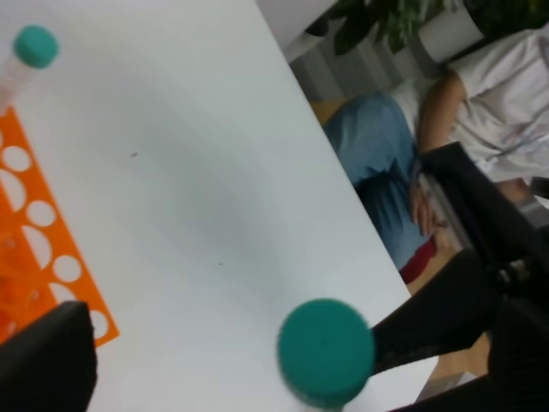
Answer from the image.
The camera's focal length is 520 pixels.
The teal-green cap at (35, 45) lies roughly 207 mm from the fingertips.
